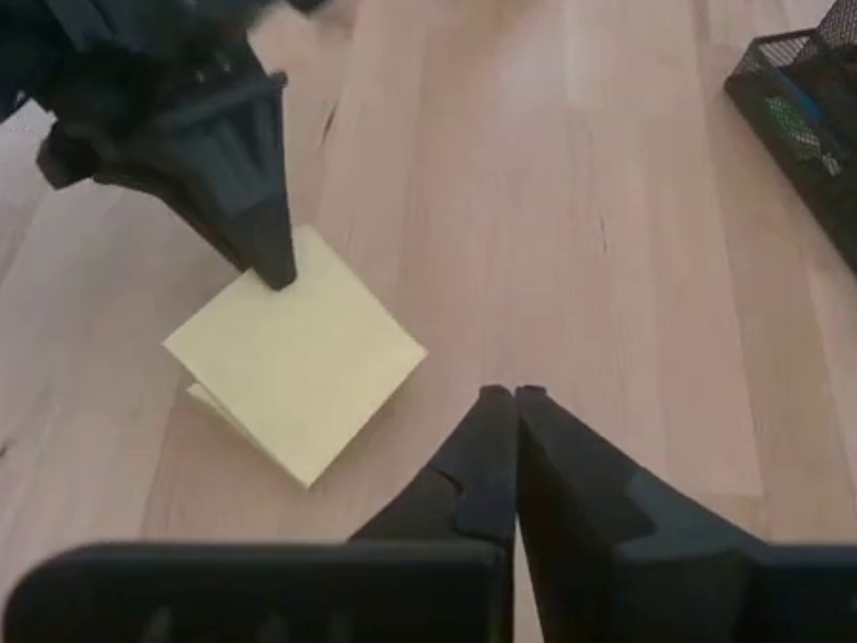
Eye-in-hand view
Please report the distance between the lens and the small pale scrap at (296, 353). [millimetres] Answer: around 254 mm
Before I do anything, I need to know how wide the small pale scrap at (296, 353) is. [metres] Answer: around 0.077 m
